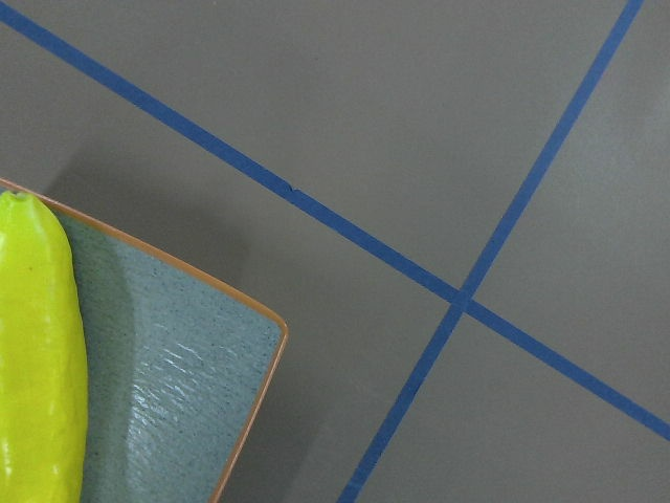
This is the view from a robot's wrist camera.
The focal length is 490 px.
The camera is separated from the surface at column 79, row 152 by 29.6cm.
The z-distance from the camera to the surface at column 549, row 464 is 33.6cm.
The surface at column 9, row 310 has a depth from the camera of 22.0cm.
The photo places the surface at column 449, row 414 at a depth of 32.7cm.
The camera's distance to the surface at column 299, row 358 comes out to 31.3cm.
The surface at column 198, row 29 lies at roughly 30.5cm from the camera.
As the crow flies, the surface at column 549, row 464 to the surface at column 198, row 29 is 37.1cm.
